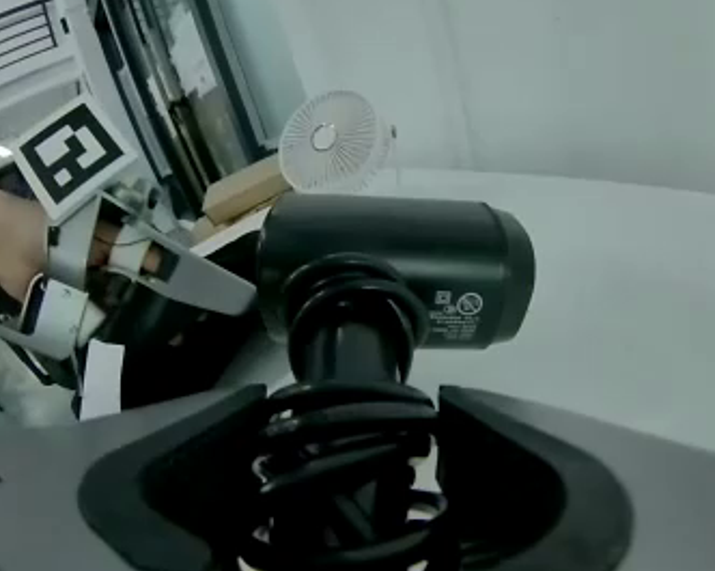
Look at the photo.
How far does the camera sit from the point at (645,257), in m?
0.22 m
How far from the camera would you say the point at (330,128) is, in m?
0.38 m
Determine the distance from the point at (485,195) to the point at (330,128). (in m)
0.22 m
the camera and the point at (584,229) less than 0.2 m apart? Reply YES or NO.
NO
